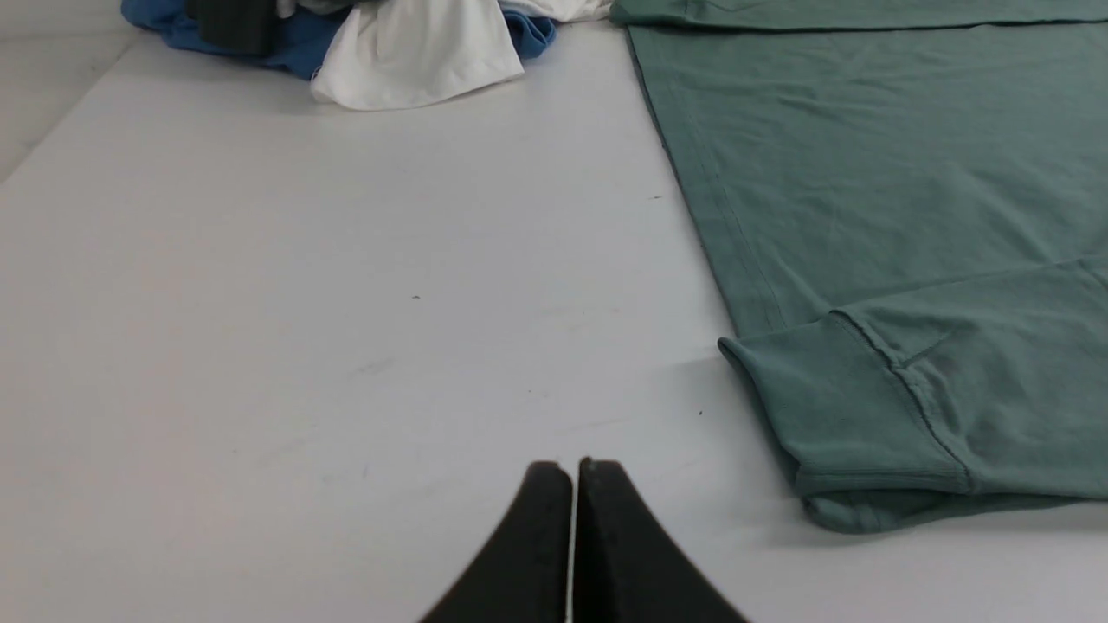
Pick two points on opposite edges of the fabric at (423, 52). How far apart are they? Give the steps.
Actual size ≈ 13.3 cm
Endpoints: (325, 59), (513, 47)
Size in pixels = √((513 − 325)² + (59 − 47)²) = 188 px
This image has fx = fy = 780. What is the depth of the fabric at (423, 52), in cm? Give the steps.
Depth = focal length × actual size / size in pixels = 780 × 13.3 / 188 = 55.2 cm
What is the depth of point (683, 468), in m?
0.290
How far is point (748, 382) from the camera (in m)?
0.320
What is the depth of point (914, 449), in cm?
27.4
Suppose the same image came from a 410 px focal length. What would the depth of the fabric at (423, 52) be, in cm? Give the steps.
Depth = focal length × actual size / size in pixels = 410 × 13.3 / 188 = 29.0 cm
